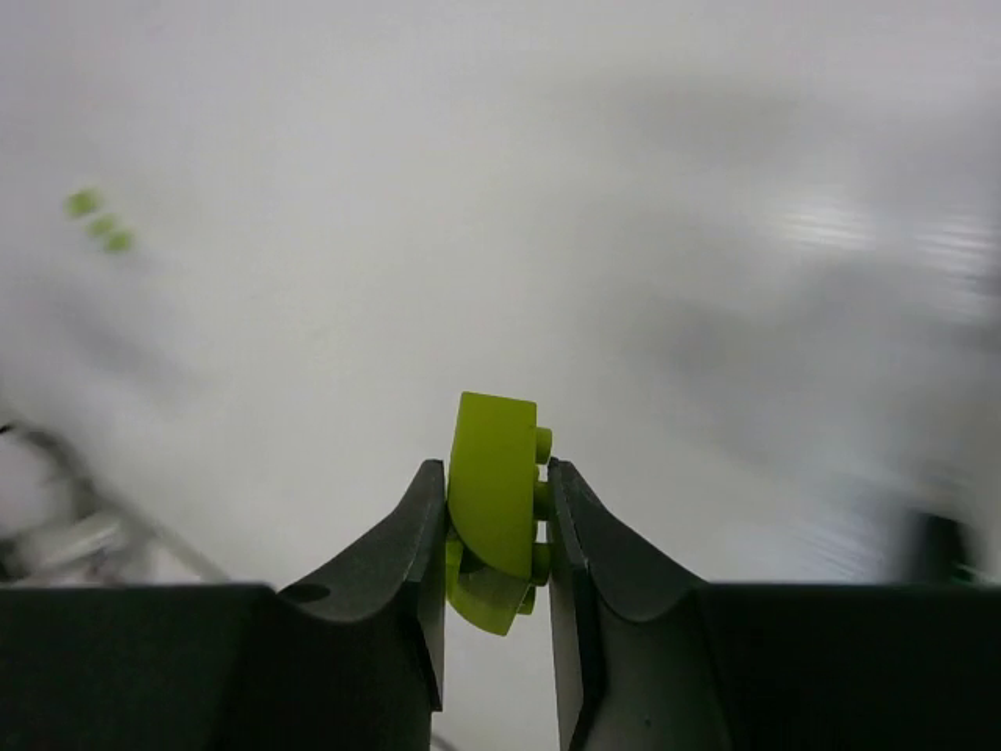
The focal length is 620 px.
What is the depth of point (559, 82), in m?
0.322
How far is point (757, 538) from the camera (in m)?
0.324
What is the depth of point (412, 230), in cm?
38.8
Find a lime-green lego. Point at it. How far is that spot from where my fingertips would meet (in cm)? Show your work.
Where the fingertips would meet: pixel (500, 473), depth ≈ 14.9 cm
Lime-green lego: pixel (498, 499), depth ≈ 12.9 cm
Ahead = object depth - fingertip depth = 12.9 - 14.9 = -2.0 cm
Right of the fingertips ≈ 0.0 cm
Down from the fingertips ≈ 0.3 cm
Total distance = √(ahead² + right² + down²) = √((-2.0)² + 0.0² + 0.3²) = 2.0 cm
